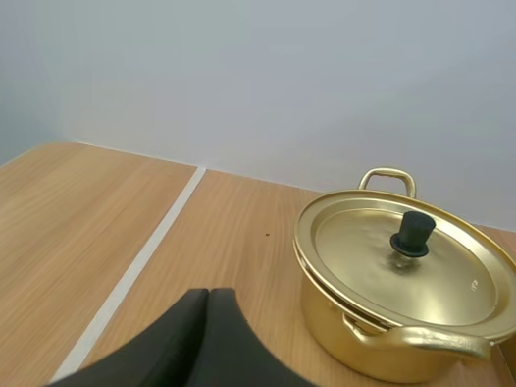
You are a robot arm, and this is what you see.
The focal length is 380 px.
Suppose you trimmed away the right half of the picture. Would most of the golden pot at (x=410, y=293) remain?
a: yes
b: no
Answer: b
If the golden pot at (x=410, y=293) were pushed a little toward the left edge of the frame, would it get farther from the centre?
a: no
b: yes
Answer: a
